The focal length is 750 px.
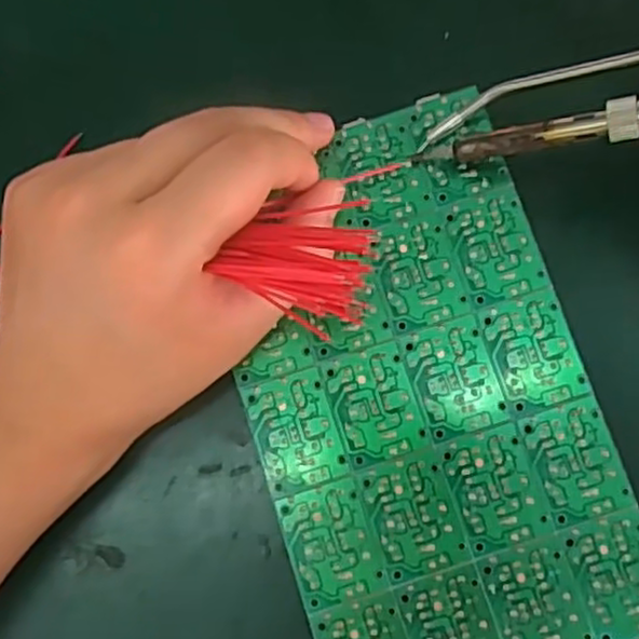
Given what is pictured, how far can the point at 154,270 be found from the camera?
0.601ft

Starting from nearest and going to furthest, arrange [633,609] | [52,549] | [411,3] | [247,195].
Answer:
[247,195], [633,609], [52,549], [411,3]

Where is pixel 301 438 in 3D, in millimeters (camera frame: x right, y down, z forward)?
(-5, 36, 230)

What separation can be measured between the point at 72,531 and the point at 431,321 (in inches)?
5.19

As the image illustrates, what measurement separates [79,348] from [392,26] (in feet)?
0.52

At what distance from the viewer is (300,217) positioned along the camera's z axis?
0.724 ft

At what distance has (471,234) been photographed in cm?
23.9

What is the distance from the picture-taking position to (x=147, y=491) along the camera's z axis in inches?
9.60

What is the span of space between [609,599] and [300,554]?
0.298 feet

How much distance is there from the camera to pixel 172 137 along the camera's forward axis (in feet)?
0.64

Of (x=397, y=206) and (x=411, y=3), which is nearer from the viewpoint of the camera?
(x=397, y=206)

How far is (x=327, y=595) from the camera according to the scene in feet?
0.72

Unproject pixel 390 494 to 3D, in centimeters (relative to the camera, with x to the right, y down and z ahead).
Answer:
(2.1, 5.3, 22.6)

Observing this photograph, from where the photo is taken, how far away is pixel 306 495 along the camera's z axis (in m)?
0.23

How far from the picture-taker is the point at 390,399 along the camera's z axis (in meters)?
0.23

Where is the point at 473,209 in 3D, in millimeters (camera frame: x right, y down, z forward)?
(49, -35, 240)

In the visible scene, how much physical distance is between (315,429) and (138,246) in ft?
0.27

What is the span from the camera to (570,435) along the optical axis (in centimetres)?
22.7

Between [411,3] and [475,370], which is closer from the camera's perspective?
[475,370]

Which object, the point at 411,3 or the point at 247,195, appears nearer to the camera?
the point at 247,195

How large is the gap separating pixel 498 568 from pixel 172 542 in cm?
10.1

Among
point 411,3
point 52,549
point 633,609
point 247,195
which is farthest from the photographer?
point 411,3

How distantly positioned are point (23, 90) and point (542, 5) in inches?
7.31
